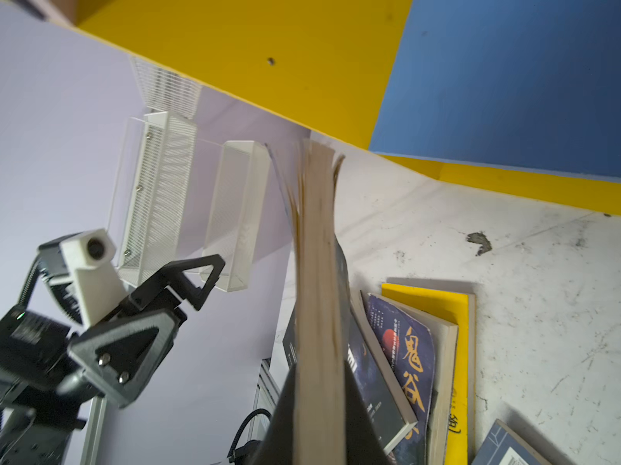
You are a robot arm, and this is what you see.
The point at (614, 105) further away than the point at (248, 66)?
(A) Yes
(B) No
(B) No
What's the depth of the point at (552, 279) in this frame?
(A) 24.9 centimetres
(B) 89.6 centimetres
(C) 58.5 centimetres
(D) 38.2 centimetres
(A) 24.9 centimetres
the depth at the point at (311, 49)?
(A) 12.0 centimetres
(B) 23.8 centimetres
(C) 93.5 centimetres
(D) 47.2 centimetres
(B) 23.8 centimetres
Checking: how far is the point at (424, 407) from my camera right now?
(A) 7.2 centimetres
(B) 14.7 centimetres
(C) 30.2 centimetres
(C) 30.2 centimetres
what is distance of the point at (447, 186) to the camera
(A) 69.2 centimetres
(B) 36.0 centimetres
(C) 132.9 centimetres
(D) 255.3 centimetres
(B) 36.0 centimetres
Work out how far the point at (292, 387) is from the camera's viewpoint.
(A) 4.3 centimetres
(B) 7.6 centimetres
(B) 7.6 centimetres
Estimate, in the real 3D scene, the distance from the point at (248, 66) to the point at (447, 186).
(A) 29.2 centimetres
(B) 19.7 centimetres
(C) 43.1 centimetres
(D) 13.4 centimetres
(A) 29.2 centimetres
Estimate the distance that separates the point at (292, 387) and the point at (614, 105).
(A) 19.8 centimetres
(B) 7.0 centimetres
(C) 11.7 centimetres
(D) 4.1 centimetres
(A) 19.8 centimetres
